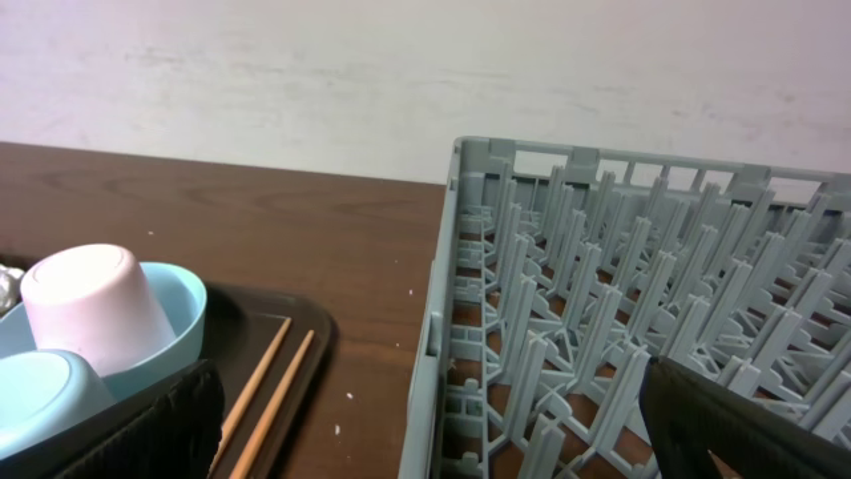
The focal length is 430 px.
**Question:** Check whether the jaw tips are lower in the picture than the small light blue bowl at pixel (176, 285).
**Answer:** yes

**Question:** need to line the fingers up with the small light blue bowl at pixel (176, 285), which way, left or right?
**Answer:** left

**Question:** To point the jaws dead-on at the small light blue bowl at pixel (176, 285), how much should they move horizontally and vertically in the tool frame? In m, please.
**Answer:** left 0.179 and down 0.090

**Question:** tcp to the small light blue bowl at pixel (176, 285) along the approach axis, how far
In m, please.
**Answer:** 0.196

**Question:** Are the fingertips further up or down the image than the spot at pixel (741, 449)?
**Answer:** up

